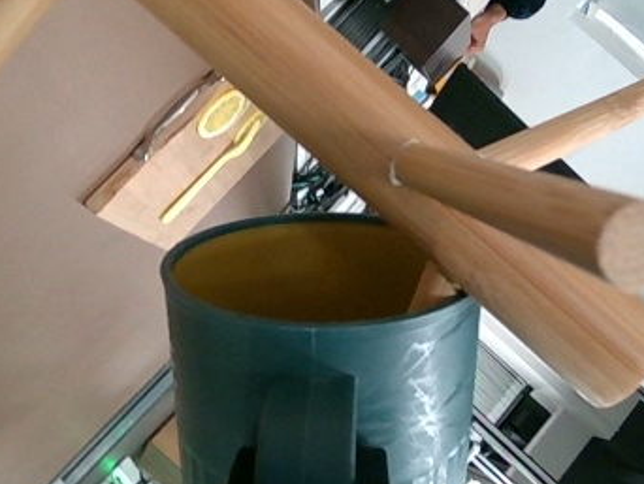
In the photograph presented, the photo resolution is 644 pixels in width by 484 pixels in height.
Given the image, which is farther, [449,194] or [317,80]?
[317,80]

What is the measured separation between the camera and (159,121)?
66.4 centimetres

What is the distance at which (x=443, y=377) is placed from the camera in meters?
0.15

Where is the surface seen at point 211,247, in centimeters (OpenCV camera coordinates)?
(-2.7, 0.1, 18.3)

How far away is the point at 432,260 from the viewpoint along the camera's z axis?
0.517ft

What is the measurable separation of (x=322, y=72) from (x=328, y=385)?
0.06m

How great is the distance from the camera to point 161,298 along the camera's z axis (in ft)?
4.19

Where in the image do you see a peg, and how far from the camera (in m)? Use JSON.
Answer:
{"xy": [530, 204], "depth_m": 0.093}

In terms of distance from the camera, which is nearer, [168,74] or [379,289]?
[379,289]

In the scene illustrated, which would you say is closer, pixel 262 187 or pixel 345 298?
pixel 345 298

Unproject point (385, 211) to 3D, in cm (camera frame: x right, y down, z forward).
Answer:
(1.4, -0.7, 15.6)

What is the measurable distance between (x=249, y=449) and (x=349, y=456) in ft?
0.10

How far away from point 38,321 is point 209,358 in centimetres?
74.5

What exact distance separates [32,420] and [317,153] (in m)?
1.17

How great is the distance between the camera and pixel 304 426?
0.13m

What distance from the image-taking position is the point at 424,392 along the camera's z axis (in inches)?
5.78

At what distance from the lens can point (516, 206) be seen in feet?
0.31

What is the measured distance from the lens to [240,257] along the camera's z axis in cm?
18.9
